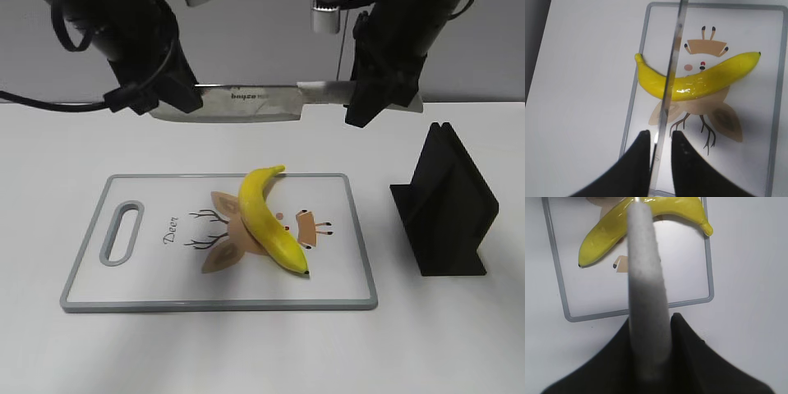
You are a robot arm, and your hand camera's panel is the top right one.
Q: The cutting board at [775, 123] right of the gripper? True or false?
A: True.
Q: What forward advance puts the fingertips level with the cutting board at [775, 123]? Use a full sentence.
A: The forward offset of the cutting board at [775, 123] from the gripper's fingertips along the gripper's pointing direction is 15.1 centimeters.
